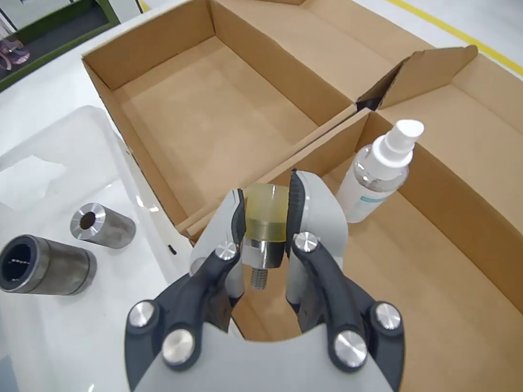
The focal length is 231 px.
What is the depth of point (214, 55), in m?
0.380
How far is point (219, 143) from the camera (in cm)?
30.6
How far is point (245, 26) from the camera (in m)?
0.314
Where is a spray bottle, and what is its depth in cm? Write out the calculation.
Location: (378, 178)
Endpoints: (361, 147), (399, 187)
Apparent span = √((399 − 361)² + (187 − 147)²) = 55 px
Actual span ≈ 4.0 cm
Depth = focal length × actual span / apparent span = 231 × 4.0 / 55 = 16.8 cm
